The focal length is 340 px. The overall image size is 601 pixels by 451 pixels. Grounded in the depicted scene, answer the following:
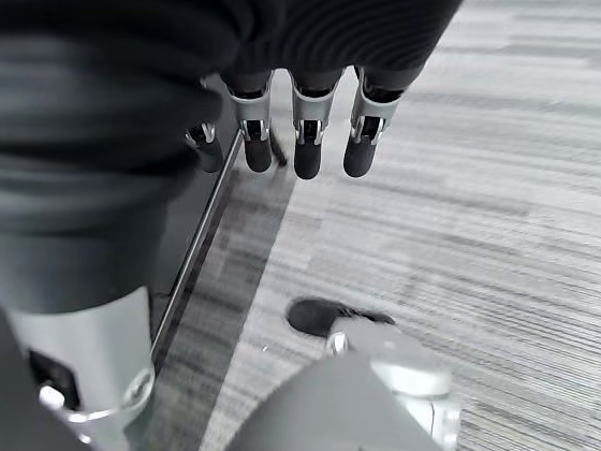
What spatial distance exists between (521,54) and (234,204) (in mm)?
607

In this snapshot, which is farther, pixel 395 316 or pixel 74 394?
pixel 395 316

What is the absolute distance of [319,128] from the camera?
6.44 inches

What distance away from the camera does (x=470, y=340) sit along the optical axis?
530 mm

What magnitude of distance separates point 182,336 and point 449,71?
28.81 inches

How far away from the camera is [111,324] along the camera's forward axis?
0.066 m

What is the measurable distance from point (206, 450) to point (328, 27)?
68.9 cm

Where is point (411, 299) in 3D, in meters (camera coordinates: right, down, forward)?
(0.181, 0.122, 0.568)

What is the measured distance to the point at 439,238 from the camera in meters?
0.590

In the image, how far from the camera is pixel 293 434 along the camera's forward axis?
11.5 cm

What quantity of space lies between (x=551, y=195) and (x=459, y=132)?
0.591 feet

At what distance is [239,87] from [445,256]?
528 mm

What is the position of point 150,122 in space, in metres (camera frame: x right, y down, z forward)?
(-0.026, -0.017, 0.058)

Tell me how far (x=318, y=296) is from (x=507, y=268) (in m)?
0.302

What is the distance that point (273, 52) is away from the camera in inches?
3.10

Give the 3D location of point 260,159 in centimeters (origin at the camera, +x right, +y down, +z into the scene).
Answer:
(-2.1, -3.4, 17.5)

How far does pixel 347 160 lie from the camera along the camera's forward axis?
169 mm

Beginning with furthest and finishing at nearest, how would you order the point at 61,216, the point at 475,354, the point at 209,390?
the point at 209,390, the point at 475,354, the point at 61,216

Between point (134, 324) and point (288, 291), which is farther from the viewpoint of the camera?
point (288, 291)

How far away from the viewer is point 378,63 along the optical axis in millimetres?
91

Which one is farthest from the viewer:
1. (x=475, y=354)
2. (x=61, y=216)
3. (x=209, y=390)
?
(x=209, y=390)

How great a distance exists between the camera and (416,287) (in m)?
0.572

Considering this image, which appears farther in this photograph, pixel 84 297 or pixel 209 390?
pixel 209 390
